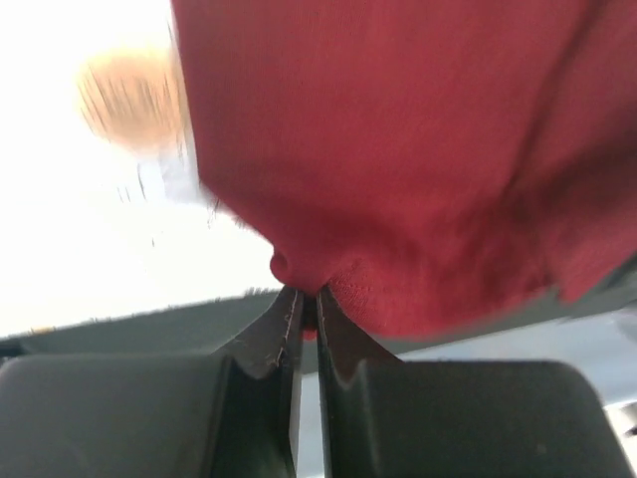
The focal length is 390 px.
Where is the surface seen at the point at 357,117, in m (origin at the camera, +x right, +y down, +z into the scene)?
(0.016, -0.043, 0.134)

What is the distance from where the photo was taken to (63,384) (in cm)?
3.2

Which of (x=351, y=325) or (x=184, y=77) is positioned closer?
(x=351, y=325)

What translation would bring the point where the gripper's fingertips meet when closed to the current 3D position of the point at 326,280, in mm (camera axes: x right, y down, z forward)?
(8, -3, 2)

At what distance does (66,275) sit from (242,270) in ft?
0.265

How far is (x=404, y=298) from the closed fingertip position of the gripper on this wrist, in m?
0.066

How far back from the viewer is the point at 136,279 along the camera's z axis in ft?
0.623

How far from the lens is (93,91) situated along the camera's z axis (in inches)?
4.92

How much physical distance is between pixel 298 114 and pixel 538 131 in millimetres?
101

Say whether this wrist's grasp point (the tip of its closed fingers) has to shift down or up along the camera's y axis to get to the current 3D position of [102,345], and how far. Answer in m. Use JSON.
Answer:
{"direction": "down", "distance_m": 0.040}

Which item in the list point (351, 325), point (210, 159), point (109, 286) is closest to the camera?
point (351, 325)

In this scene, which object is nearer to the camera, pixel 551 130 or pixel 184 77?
pixel 184 77

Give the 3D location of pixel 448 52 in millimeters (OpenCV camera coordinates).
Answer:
(45, -62, 127)

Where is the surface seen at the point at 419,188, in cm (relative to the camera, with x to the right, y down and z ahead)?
(4.5, -2.2, 16.2)

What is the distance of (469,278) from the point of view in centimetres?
19.8

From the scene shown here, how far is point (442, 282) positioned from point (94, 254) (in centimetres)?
16.5

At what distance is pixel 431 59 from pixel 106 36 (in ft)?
0.332

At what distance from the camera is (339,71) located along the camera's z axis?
0.121 meters

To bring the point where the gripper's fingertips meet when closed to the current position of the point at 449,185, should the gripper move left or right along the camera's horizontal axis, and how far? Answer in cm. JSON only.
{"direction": "right", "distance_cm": 6.0}

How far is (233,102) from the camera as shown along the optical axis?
0.127 m

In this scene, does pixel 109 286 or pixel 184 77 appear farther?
pixel 109 286

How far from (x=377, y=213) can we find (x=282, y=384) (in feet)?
0.365

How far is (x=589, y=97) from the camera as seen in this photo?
150 mm

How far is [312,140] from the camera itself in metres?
0.137

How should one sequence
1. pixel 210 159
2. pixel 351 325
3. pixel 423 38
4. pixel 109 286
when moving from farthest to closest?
pixel 109 286, pixel 210 159, pixel 423 38, pixel 351 325

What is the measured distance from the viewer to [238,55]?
0.116m

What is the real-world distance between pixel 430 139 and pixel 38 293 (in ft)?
0.617
